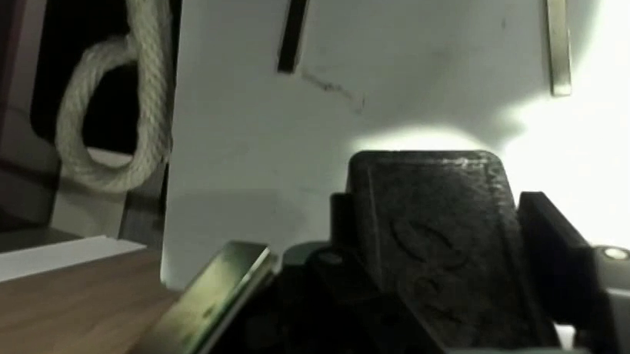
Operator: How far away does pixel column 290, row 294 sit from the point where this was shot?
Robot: Estimated at 11.9 cm.
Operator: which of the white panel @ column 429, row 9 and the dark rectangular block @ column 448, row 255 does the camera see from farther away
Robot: The white panel is farther.
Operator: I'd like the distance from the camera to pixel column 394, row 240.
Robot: It's 15.2 cm away.
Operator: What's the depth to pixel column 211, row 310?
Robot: Estimated at 10.5 cm.
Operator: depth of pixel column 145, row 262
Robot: It's 137.8 cm away.
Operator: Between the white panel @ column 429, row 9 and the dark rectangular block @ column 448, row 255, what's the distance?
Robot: approx 17.7 cm
